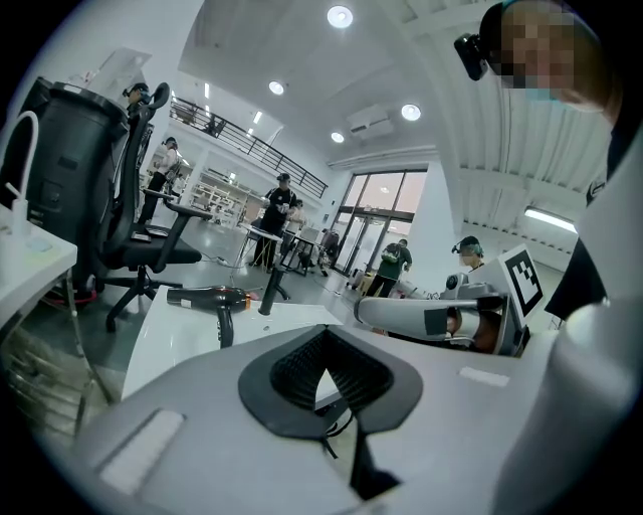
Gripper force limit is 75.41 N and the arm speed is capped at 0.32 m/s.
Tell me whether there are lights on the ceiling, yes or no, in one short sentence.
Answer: Yes, there are lights on the ceiling.
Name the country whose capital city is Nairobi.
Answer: Kenya
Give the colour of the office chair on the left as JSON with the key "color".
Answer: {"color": "black"}
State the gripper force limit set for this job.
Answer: 75.41 N
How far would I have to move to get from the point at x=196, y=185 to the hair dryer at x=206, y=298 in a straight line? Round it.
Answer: About 18 feet apart.
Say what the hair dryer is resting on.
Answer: The hair dryer is resting on a white table.
